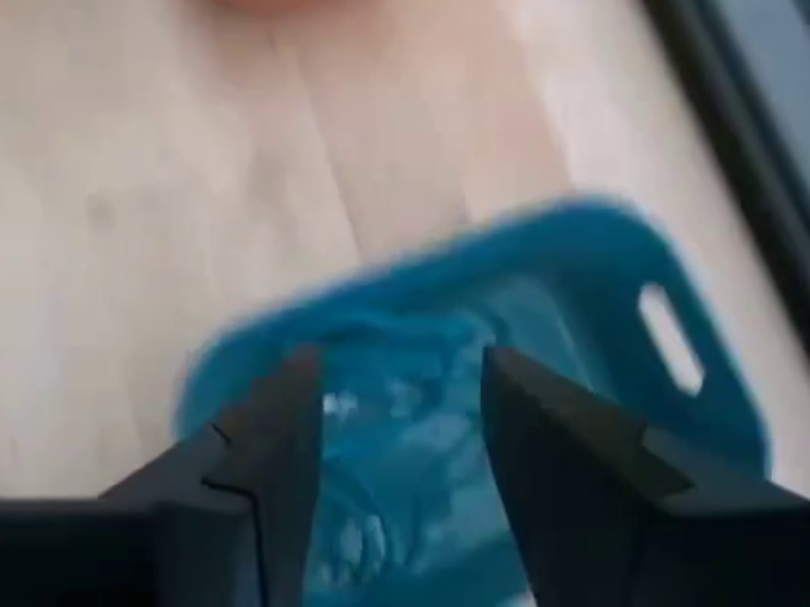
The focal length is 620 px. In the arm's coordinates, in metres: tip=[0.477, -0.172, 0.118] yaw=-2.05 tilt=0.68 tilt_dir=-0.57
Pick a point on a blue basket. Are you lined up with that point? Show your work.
Blue basket: pixel (435, 420)
Spot straight below the gripper: (355, 419)
Offset right in the image: about 0.028 m
Offset up in the image: about 0.000 m
Image right, in the arm's axes = (cos(yaw), sin(yaw)) = (cos(-2.05), sin(-2.05)) = (-0.461, -0.887)
Image up, in the arm's axes = (-sin(yaw), cos(yaw)) = (0.887, -0.461)
Move = offset right * image right + offset up * image up = 0.028 * (-0.461, -0.887) + 0.000 * (0.887, -0.461) = (-0.013, -0.025) m
Goal = tip + move = (0.477, -0.172) + (-0.013, -0.025) = (0.464, -0.197) m
Length of the move = sqrt((-0.013)^2 + (-0.025)^2) = 0.028 m
Lined up (within 0.02 m)? 0.028 >= 0.02, so no
